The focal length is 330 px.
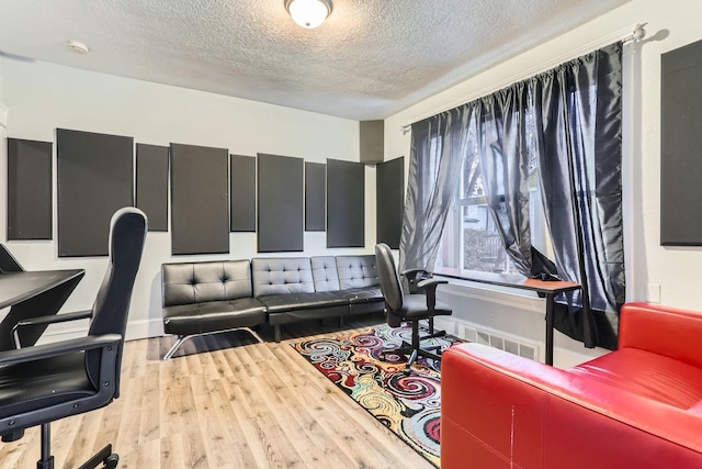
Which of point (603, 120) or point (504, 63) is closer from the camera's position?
point (603, 120)

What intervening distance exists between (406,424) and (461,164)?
8.04ft

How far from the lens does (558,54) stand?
8.50ft

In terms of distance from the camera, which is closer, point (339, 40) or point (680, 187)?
point (680, 187)

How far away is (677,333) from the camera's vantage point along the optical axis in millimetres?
1640

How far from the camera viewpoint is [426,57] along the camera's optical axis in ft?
9.46

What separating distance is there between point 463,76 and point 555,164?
1.39 m

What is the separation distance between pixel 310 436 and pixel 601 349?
2100mm

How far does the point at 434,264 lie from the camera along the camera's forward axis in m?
3.66

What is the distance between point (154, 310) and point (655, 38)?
15.5 feet

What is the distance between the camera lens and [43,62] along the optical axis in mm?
2990

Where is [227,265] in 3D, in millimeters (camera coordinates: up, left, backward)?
(-344, 1380, -3652)

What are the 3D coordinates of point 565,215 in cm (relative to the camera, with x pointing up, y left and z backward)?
(14, -159, -242)

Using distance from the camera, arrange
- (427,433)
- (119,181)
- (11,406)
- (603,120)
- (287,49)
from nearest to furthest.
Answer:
(11,406), (427,433), (603,120), (287,49), (119,181)

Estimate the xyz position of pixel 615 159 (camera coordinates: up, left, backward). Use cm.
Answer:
(50, -177, -218)

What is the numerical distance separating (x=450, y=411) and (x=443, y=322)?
251cm

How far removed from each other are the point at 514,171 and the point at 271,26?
2233 millimetres

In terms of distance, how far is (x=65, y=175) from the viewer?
10.1ft

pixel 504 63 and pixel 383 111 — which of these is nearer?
pixel 504 63

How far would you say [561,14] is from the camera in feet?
7.62

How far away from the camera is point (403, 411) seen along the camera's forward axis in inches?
80.0

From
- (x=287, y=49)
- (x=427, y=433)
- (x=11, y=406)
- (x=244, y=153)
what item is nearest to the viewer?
(x=11, y=406)

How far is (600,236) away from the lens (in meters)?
2.25
